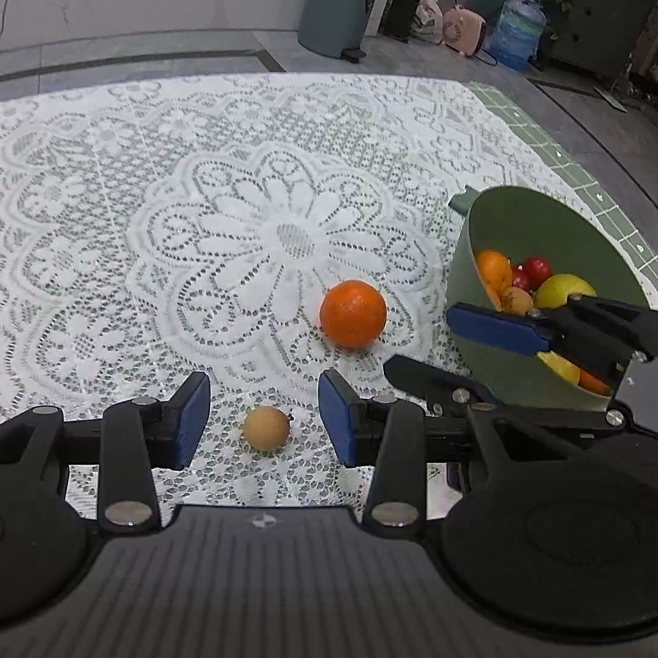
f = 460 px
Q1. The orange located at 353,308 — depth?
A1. 0.279m

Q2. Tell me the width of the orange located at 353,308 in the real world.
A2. 0.043m

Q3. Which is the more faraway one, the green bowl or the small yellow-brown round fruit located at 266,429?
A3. The green bowl

